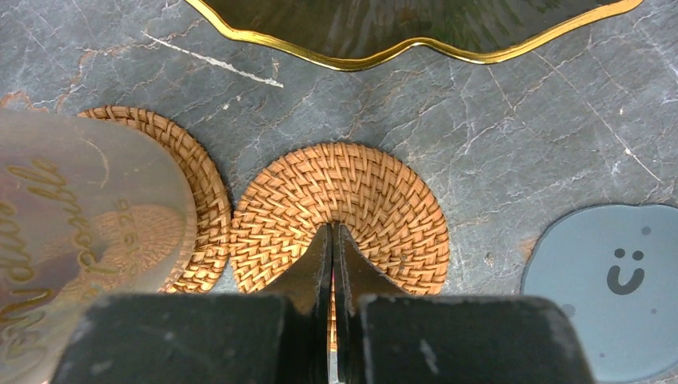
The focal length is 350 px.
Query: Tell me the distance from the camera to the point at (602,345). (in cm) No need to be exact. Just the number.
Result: 16
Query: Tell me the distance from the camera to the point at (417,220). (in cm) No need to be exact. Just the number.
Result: 15
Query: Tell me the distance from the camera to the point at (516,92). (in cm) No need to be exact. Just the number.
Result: 14
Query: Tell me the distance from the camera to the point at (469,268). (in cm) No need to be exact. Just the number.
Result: 16
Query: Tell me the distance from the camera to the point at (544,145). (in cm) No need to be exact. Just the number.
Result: 15
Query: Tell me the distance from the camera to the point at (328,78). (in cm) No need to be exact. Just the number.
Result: 15
